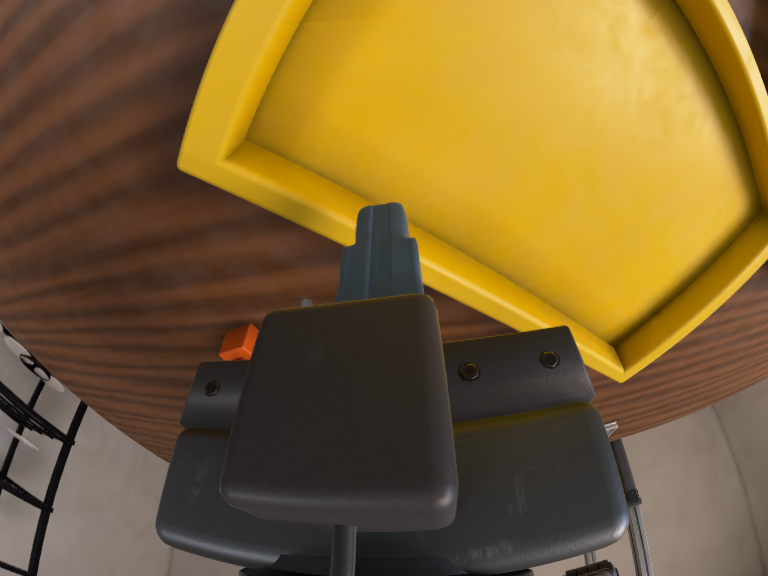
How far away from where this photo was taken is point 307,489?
0.035 metres

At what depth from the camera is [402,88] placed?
18.0 cm

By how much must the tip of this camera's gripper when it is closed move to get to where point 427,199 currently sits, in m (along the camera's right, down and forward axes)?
(0.030, -0.035, 0.076)

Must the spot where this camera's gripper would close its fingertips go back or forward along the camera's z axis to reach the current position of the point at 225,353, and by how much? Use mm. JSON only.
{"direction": "forward", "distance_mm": 222}

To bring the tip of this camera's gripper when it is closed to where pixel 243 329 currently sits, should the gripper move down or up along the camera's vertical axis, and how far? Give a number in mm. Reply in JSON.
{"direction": "down", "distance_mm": 77}

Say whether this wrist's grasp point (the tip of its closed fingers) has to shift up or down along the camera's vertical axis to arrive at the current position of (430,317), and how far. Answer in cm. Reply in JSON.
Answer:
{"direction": "down", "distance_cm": 3.1}

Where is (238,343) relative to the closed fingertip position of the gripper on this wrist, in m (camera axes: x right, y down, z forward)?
(-0.173, 0.092, 0.221)

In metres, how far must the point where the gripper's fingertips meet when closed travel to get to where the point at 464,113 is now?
0.101

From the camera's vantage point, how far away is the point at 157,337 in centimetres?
42.7

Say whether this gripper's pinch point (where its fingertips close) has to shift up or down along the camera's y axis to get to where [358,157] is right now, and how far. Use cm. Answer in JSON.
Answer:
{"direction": "up", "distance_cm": 5.8}

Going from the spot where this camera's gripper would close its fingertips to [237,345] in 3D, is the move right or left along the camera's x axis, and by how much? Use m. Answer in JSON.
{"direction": "left", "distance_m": 0.173}

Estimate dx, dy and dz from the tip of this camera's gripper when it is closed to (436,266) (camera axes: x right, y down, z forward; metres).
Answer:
(0.034, 0.013, 0.068)

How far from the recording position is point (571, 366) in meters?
0.063

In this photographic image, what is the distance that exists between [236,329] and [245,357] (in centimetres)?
4.1

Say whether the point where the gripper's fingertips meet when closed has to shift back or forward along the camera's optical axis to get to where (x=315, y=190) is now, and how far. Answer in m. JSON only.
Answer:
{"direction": "forward", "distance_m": 0.045}

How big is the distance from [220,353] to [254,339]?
48mm

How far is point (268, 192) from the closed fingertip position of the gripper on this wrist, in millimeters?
78

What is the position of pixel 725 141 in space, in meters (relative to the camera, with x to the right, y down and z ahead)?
(0.297, -0.127, 0.171)

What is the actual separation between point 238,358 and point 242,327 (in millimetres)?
40

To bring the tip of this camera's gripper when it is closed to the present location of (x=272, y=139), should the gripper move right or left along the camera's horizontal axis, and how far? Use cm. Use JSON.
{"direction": "left", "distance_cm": 7.3}
